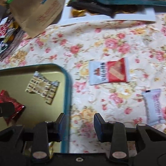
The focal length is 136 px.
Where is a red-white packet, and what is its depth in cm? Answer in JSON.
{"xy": [108, 73], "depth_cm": 25.2}
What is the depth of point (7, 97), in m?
0.30
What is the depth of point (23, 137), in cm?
7.9
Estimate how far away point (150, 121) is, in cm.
20.8
